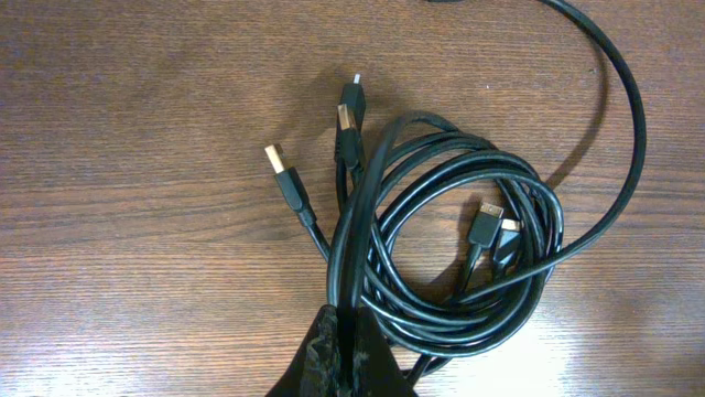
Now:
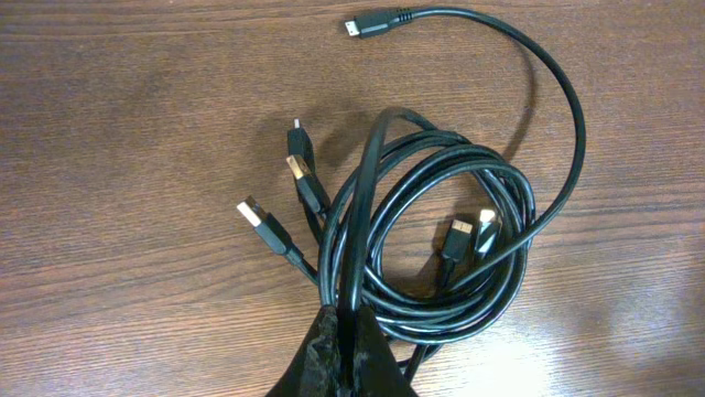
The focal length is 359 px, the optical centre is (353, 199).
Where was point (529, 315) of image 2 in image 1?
[561, 296]
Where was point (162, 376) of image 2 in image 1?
[173, 313]
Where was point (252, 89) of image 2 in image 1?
[293, 17]
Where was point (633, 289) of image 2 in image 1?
[678, 281]
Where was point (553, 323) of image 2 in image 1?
[586, 306]
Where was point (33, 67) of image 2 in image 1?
out of view
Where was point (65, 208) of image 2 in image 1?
[82, 127]
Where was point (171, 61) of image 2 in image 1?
out of view
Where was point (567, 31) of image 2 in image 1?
out of view
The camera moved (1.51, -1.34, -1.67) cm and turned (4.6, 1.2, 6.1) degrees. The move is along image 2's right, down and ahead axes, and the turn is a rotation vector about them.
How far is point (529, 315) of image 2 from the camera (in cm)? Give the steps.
Same point in image 1: (561, 296)
Lens distortion: small
With the camera's turn undone = (561, 296) rotated by (-4.6, -1.2, -6.1) degrees = (566, 303)
Disparity in x = 566 − 529 = 37 px
Pixels from centre = 566 − 353 = 213 px
Depth = (focal length × move right − pixels from centre × move ahead) / disparity = (359 × 1.51 − 213 × (-1.67)) / 37 = (542.09 − (-355.71)) / 37 = 897.8 / 37 = 24.3 cm
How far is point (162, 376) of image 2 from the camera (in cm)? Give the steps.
Same point in image 1: (173, 313)
Lens distortion: small
With the camera's turn undone = (173, 313) rotated by (-4.6, -1.2, -6.1) degrees = (173, 367)
Disparity in x = 173 − 162 = 11 px
Pixels from centre = 173 − 353 = -180 px
Depth = (focal length × move right − pixels from centre × move ahead) / disparity = (359 × 1.51 − (-180) × (-1.67)) / 11 = (542.09 − 300.6) / 11 = 241.49 / 11 = 22.0 cm
